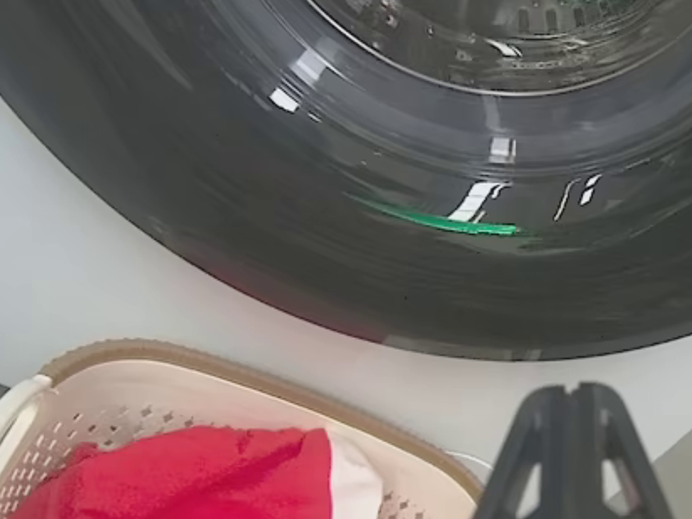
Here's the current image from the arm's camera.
Give me the depth of the spot at (311, 380). Roughly is fine.
560 mm.
Which is farther out, the spot at (627, 93) or the spot at (316, 397)?
The spot at (316, 397).
Does the camera see the spot at (175, 277) from a shorter distance than the spot at (597, 78)? True or false?
False.
How far would I have to move to get from the spot at (311, 380) to the spot at (597, 78) in a straight line? Roughly is fine.
269 mm.
Estimate depth: the spot at (346, 325). Roughly is fine.
472 mm.
Depth of the spot at (225, 29) from the viewer? Roughly is fine.
438 mm.
